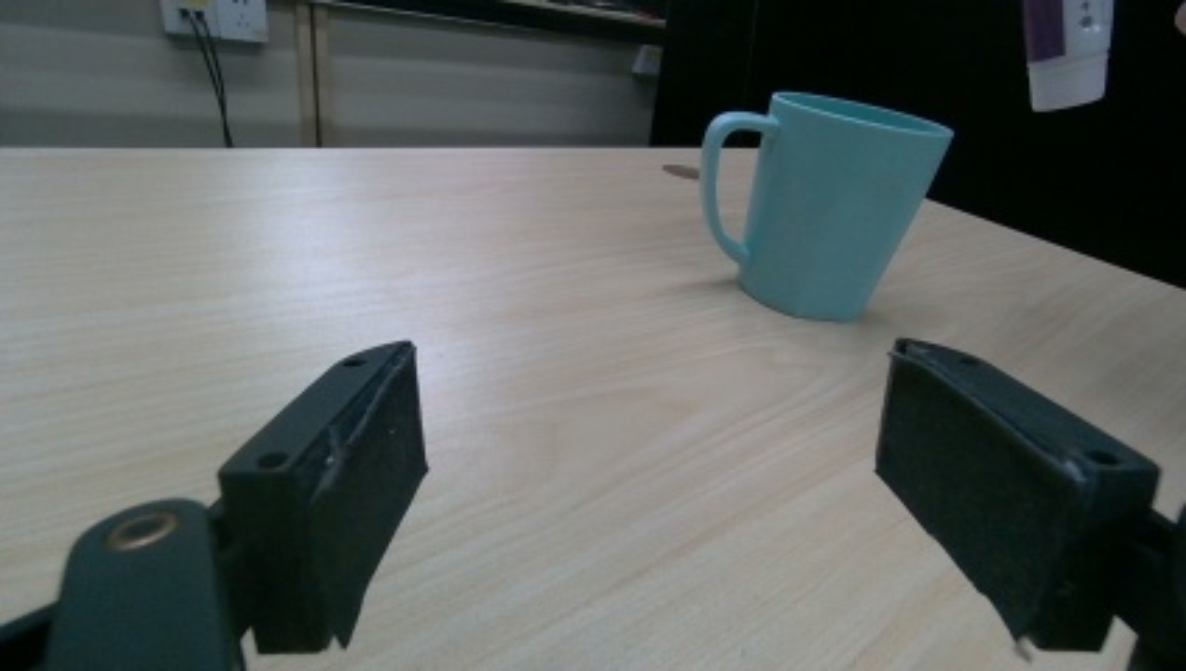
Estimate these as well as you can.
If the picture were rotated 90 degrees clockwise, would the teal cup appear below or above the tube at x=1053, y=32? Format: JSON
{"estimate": "above"}
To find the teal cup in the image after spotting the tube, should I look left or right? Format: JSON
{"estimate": "left"}
